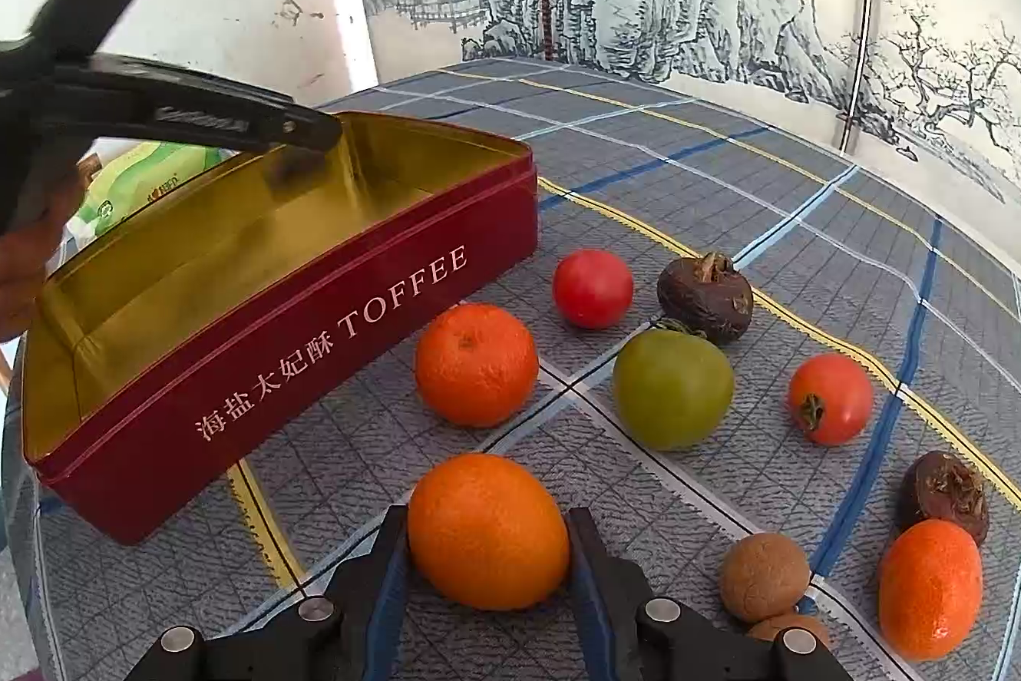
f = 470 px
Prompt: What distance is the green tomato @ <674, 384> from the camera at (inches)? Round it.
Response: 5

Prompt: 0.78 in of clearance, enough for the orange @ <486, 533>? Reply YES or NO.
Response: NO

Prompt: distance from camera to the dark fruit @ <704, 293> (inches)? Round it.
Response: 6

